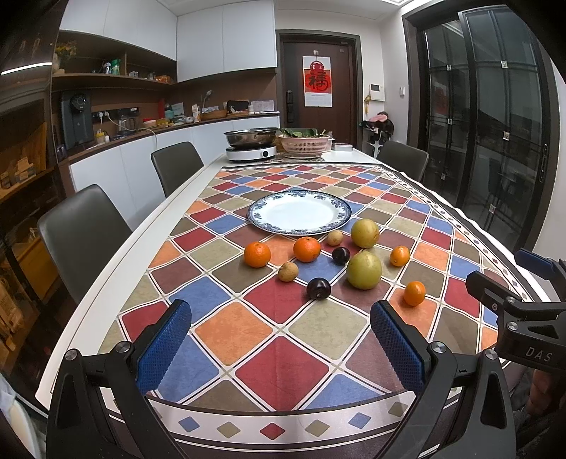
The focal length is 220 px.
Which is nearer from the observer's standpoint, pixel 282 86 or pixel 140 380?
pixel 140 380

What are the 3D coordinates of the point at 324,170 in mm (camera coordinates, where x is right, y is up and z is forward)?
(164, 263, 776)

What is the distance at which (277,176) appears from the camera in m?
0.717

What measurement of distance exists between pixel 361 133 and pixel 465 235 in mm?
2259

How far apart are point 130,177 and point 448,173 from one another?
2308 mm

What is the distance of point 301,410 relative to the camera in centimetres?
14.6

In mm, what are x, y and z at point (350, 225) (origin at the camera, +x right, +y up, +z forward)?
(138, 30, 417)

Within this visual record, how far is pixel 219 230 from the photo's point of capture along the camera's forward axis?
1.377 feet

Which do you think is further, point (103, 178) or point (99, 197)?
point (103, 178)

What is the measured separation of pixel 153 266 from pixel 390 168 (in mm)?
933

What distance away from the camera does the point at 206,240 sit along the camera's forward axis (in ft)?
1.282

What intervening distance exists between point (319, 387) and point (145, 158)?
4.800 feet

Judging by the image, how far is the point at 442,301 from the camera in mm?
230

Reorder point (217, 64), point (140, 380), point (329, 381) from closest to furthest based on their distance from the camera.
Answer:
point (140, 380) < point (329, 381) < point (217, 64)

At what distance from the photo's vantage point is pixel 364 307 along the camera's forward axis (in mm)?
243

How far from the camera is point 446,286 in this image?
252 mm

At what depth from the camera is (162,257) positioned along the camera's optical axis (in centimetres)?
34.9

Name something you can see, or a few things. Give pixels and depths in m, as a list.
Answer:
- plate [299, 217]: 0.443 m
- fruits [364, 270]: 0.252 m
